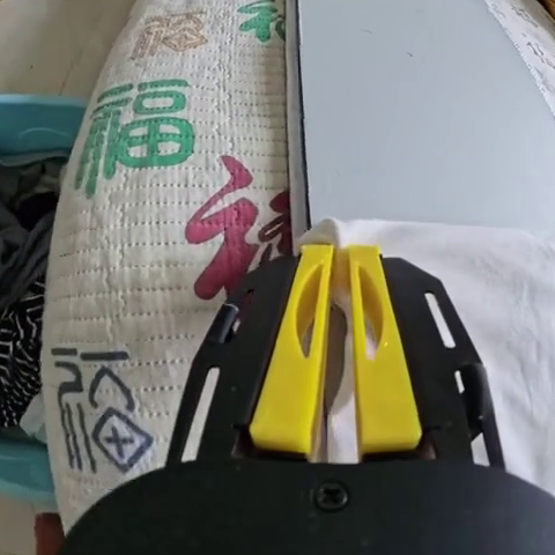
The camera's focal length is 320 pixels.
> If I drew a straight line from the spot at (231, 35) to the spot at (348, 199), how long would it be in centimetres?
23.9
> How far is the spot at (348, 199) from me, looking through this camera in centimetres?
24.4
> Need to know the nearer one: the spot at (300, 222) or the spot at (231, 35).
spot at (300, 222)
> Tell me the distance from the camera to the spot at (347, 428). (Unit: centimetres)
18.4
> For this image, determine the depth of the spot at (525, 460). (Unit: centimetres)
18.3
> What's the length of the vector from the spot at (300, 222) to the spot at (143, 326) in centimetres?
13.1
